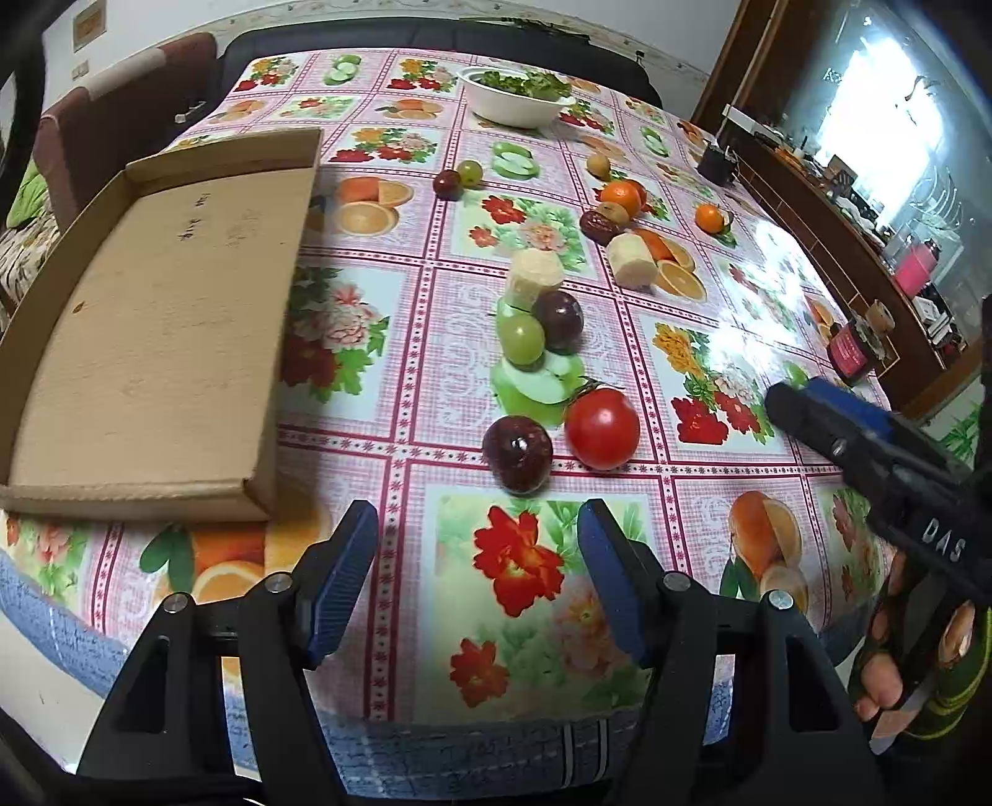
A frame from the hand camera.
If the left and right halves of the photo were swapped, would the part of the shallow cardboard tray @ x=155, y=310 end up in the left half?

no

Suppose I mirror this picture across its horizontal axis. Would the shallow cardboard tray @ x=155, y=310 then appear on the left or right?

left

